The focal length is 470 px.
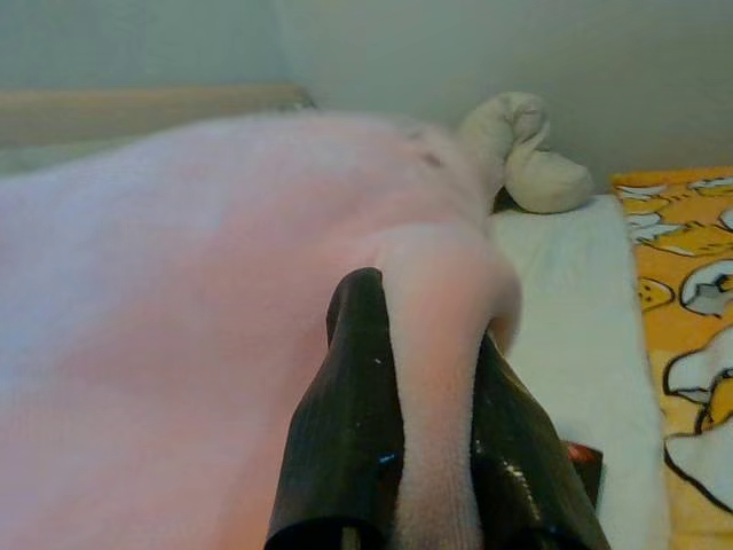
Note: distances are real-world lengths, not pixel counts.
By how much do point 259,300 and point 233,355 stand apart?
0.015 metres

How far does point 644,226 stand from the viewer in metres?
0.894

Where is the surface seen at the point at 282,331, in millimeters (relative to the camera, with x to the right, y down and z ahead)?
(-20, 14, 109)

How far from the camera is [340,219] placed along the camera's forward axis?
0.415ft

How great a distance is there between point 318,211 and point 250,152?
33 millimetres

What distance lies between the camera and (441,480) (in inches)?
2.19

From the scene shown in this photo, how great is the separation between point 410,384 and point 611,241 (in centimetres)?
92.8

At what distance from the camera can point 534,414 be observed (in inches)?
2.40

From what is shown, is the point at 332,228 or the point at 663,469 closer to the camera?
the point at 332,228

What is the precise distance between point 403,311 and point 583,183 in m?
1.201

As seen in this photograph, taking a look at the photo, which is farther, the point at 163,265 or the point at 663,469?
the point at 663,469

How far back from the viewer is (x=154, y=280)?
0.119 metres

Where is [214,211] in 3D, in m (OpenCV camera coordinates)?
(-0.042, -0.017, 0.129)

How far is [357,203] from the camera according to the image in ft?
0.430

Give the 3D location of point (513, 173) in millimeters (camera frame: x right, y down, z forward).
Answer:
(364, -248, 1160)

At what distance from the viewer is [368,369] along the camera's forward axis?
6.2 cm

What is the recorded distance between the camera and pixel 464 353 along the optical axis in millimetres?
65

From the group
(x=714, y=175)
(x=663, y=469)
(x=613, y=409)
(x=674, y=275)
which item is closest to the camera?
(x=663, y=469)

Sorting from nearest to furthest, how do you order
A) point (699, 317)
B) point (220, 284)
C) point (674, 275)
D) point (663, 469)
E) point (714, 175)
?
1. point (220, 284)
2. point (663, 469)
3. point (699, 317)
4. point (674, 275)
5. point (714, 175)

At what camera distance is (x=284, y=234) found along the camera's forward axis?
4.87 inches

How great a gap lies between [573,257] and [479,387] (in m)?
0.858

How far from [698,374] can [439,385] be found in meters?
0.518
